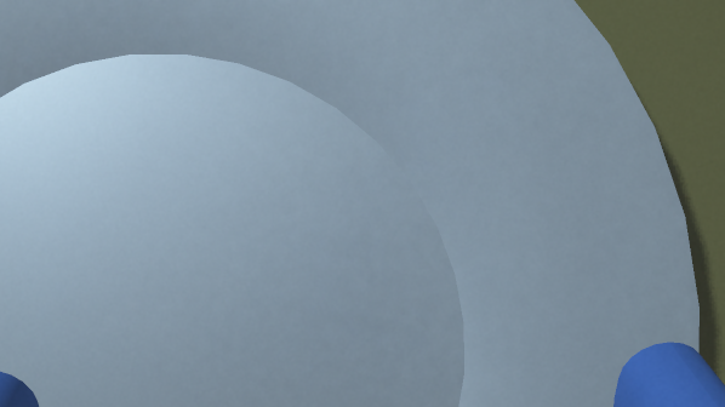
How far must the end effector move forward until its tips are level with the plate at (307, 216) in centimeters? Roughly is fine.

7cm

How far is it, along the gripper's heading, from the fingertips to pixel (36, 208) in centimeters? Roughly is fine.

7cm

How far sideways must you move the gripper to be aligned with pixel (127, 101) in centimeters? Roughly is fine.

left by 5cm

Am I, at my fingertips, closer than 3cm to pixel (260, 338)? (yes/no)

no

is it lined up with pixel (36, 208) within 4.7cm or not
(yes/no)

no

How deep is pixel (127, 101) relative to the fingertips, in the gripper's pointing direction in centimeters? Roughly is fine.

8cm

